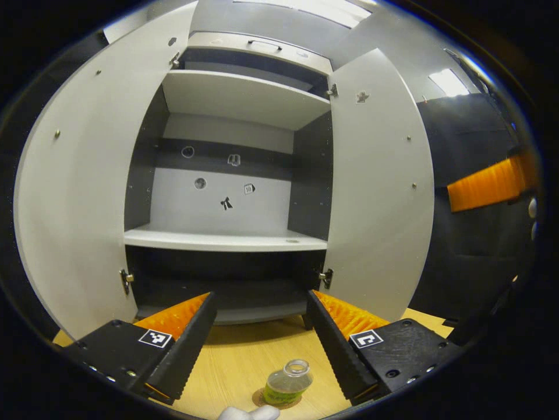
Which would the camera see as farther away: the spot at (342, 253) or the spot at (416, 269)? -> the spot at (342, 253)
The spot at (360, 160) and the spot at (134, 97): which is further from the camera? -> the spot at (360, 160)
hey which is further back, the spot at (229, 87) or the spot at (189, 275) -> the spot at (189, 275)
Straight-line distance, the spot at (189, 275) to the spot at (360, 160)? Roughly is fine. -> 63 centimeters
the depth at the spot at (356, 172)? Roughly is fine. -> 38 centimeters
So how far is the spot at (416, 269) from the spot at (229, 87)? Roughly is fine. -> 61 centimeters
